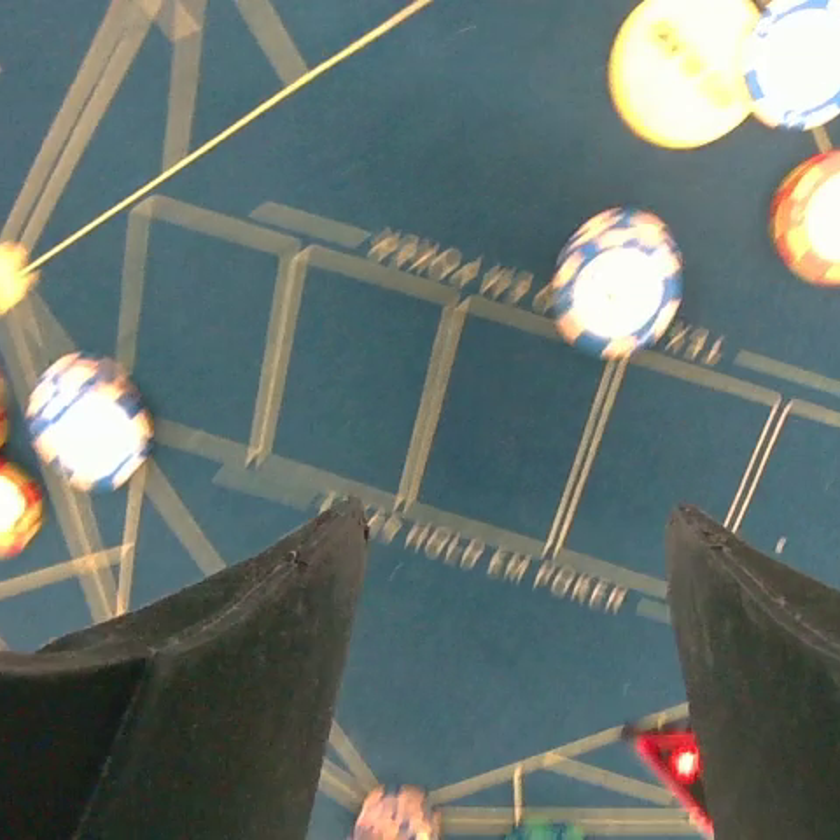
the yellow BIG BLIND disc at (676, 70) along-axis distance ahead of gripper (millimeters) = 147
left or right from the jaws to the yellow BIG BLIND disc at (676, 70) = right
